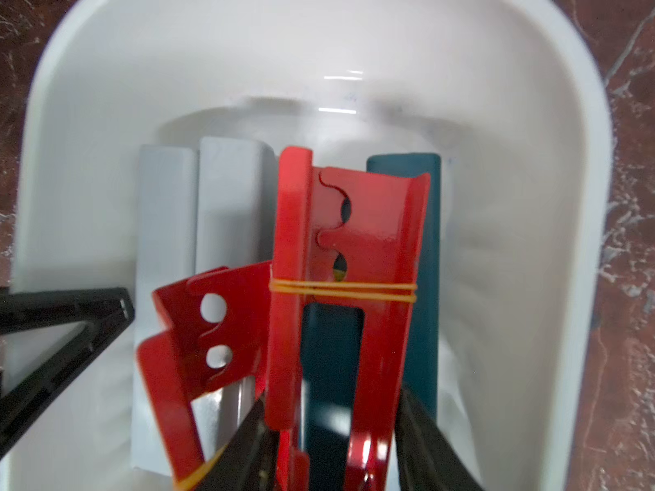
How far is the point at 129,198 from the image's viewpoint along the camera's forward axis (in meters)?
0.12

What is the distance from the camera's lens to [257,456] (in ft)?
0.23

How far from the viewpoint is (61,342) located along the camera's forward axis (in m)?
0.10

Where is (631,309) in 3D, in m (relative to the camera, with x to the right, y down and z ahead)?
(0.135, 0.026, 0.119)

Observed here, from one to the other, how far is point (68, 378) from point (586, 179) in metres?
0.17

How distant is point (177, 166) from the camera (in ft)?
0.37

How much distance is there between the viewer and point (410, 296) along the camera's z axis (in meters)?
0.08

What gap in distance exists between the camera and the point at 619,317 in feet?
0.39

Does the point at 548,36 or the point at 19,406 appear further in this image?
the point at 19,406

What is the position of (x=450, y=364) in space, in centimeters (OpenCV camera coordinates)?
(6.0, 5.4, 13.3)

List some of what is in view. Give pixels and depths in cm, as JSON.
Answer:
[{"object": "red metal bracket", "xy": [290, 255], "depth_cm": 7.3}]

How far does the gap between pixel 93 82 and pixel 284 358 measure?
11.0 cm

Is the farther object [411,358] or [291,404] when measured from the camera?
[411,358]

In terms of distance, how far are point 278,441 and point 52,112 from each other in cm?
12.1

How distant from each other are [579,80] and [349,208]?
2.45 inches

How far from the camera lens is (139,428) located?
0.399ft

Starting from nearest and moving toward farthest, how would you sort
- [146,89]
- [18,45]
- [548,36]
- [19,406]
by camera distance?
[548,36] < [19,406] < [146,89] < [18,45]

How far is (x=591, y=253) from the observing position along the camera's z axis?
0.06 metres
